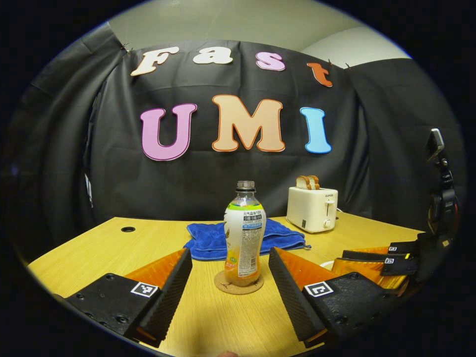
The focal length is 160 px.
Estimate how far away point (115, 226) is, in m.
0.47
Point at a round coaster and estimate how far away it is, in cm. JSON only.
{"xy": [225, 286], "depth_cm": 20.9}
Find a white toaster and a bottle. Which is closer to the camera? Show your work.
White toaster: at (312, 205), depth ≈ 44.9 cm
Bottle: at (245, 217), depth ≈ 19.3 cm
Compare the depths: 19.3 < 44.9
Closer: bottle
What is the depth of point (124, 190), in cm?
62.8
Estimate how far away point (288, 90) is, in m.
0.71
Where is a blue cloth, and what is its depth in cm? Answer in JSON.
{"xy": [206, 246], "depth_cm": 36.1}
